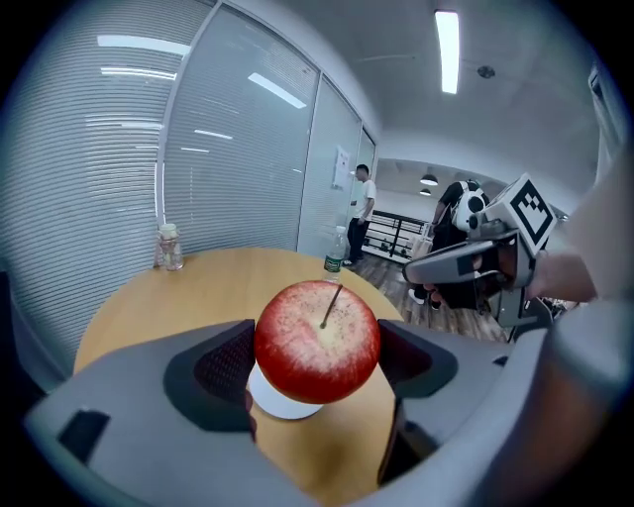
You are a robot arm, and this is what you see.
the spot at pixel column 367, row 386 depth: 218 millimeters
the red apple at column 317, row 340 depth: 59 millimeters
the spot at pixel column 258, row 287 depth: 476 millimeters
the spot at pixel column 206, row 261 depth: 574 millimeters
